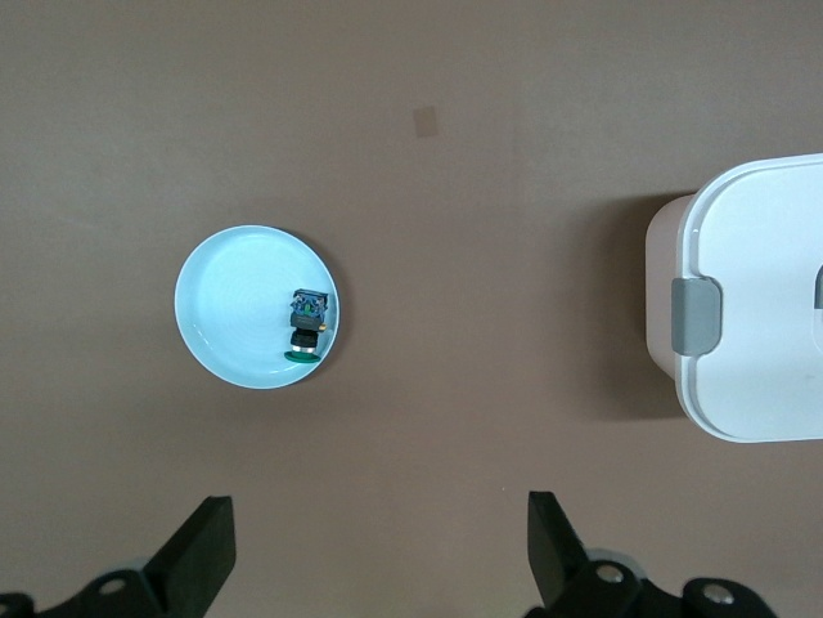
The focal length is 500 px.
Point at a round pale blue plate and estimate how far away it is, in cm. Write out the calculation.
Pixel: (238, 282)
Opposite edges: (257, 225), (257, 388)
Size in pixels = 388 - 225 = 163 px
Actual size ≈ 18.3 cm
Distance from the camera = focal length · actual size / size in pixels = 500 · 18.3 / 163 = 56.1 cm
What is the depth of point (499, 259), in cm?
55.1
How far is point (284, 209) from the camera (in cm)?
54.8
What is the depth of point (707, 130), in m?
0.519
